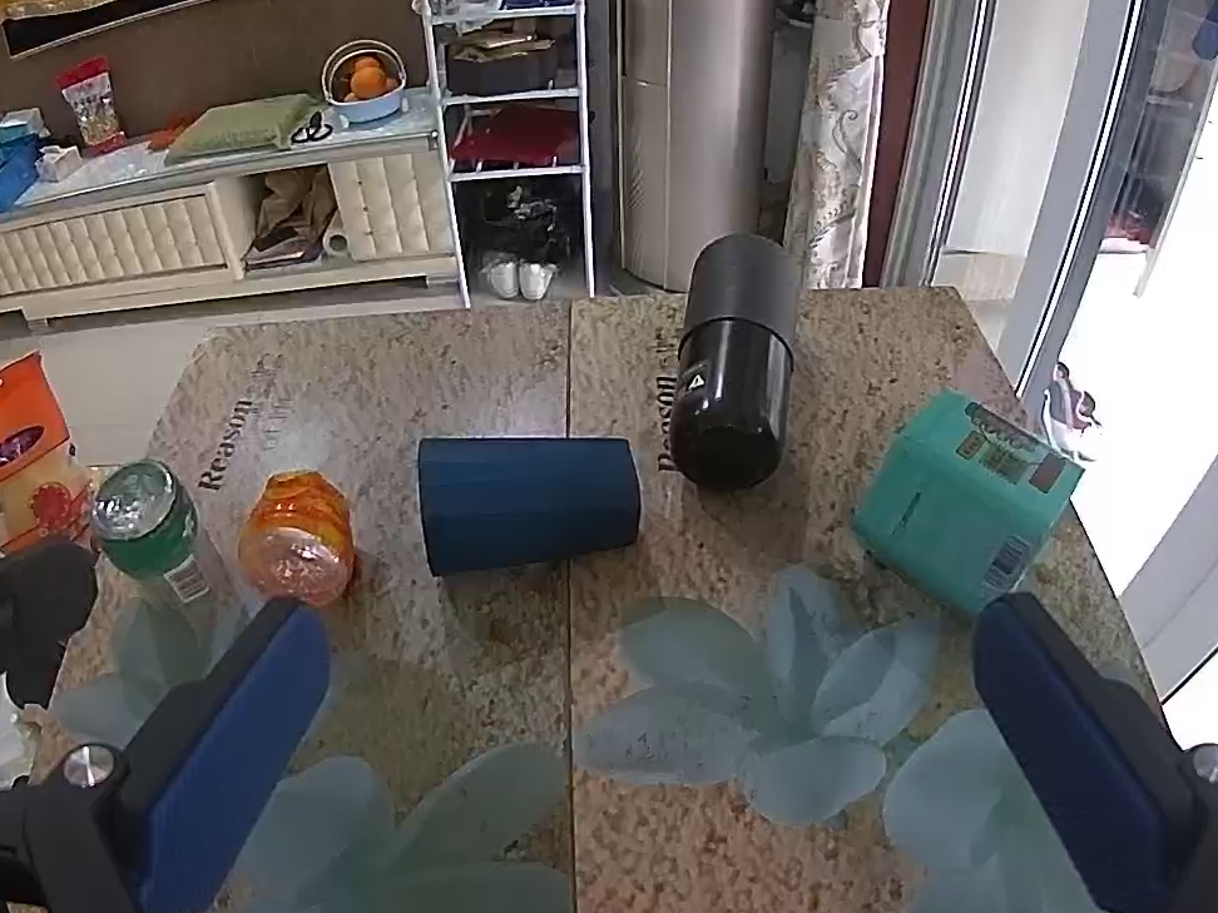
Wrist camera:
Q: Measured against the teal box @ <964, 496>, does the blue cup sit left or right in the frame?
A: left
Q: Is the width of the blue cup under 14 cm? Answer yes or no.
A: yes
